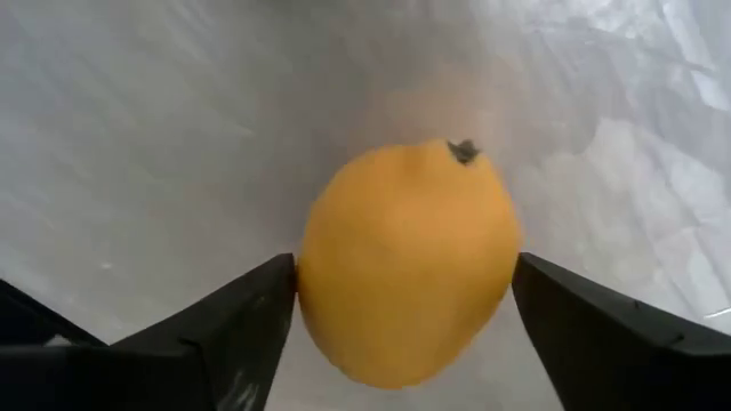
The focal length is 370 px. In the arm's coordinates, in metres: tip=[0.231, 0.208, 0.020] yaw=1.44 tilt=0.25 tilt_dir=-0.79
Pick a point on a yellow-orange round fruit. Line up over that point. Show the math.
Yellow-orange round fruit: at (407, 263)
Spot straight below the gripper: (406, 271)
Gap right in the image: about 0.000 m
Gap up in the image: about 0.014 m
Image right, in the arm's axes = (cos(yaw), sin(yaw)) = (cos(1.44), sin(1.44)) = (0.130, 0.991)
Image up, in the arm's axes = (-sin(yaw), cos(yaw)) = (-0.991, 0.130)
Move = gap right * image right + gap up * image up = 0.000 * (0.130, 0.991) + 0.014 * (-0.991, 0.130) = (-0.014, 0.002) m
Target = tip + move = (0.231, 0.208) + (-0.014, 0.002) = (0.217, 0.210) m
Length of the move = sqrt((-0.014)^2 + 0.002^2) = 0.014 m
Already lined up (within 0.02 m)? 0.014 < 0.02, so yes
